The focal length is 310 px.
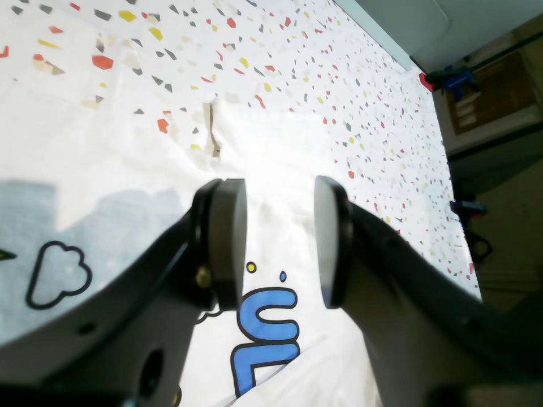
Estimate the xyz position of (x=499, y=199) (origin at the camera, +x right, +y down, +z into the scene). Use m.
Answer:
(1.321, -0.025, 1.765)

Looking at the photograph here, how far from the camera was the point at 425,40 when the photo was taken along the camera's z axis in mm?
677

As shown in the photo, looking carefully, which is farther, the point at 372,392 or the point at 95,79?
the point at 372,392

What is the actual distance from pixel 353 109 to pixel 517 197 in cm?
175.8

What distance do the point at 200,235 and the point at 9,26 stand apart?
0.226 m

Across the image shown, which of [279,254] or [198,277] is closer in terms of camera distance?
[198,277]

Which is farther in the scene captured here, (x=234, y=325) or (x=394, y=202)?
(x=394, y=202)

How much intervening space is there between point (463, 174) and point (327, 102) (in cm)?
184.6

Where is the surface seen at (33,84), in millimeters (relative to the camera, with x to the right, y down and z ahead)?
(-153, -77, 201)

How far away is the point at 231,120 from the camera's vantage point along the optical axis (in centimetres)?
30.5

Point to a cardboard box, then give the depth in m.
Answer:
(486,98), 1.679 m

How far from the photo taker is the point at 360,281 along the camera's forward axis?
84 mm

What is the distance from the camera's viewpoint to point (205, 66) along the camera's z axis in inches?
12.09

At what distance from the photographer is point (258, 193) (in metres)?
0.303

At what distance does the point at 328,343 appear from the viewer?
0.307 metres

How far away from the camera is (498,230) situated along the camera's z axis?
1.718 m

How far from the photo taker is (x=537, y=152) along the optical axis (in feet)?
5.597

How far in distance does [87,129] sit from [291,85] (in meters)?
0.254
